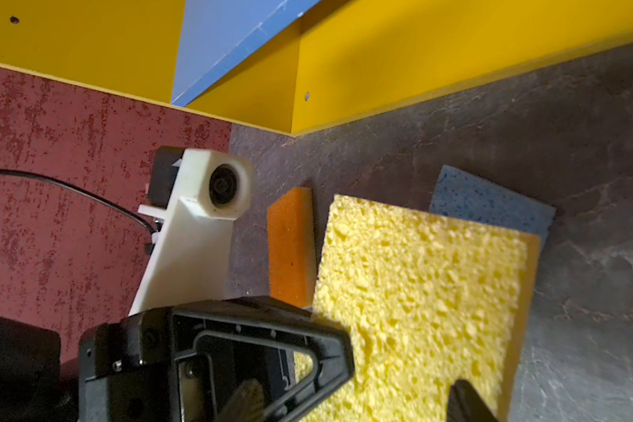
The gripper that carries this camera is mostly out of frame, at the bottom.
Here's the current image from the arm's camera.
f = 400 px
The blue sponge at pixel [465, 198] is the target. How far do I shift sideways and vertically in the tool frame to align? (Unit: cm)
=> 7.3 centimeters to the right, 3.6 centimeters down
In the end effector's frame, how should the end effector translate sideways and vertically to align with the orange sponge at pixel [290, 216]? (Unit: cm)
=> 6.3 centimeters to the left, 13.6 centimeters down
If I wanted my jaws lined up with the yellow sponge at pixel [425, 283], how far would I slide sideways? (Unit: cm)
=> 2.5 centimeters to the right
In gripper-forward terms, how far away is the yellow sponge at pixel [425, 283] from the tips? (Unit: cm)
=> 4.3 centimeters
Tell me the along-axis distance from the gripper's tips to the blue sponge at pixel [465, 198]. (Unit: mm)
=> 159 millimeters
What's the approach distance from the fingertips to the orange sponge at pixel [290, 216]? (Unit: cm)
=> 30.0 centimeters
